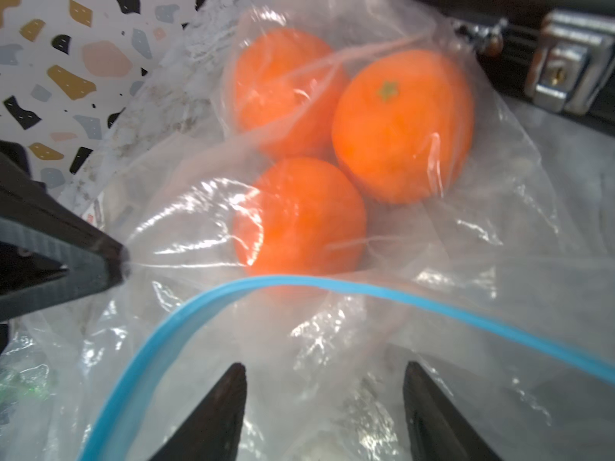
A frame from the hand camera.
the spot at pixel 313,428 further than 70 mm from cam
Yes
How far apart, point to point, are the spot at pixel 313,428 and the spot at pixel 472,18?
The distance is about 213 mm.
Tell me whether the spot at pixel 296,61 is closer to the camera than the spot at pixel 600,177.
No
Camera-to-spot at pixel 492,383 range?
The depth is 111 mm.
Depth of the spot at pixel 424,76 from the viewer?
Its depth is about 113 mm.
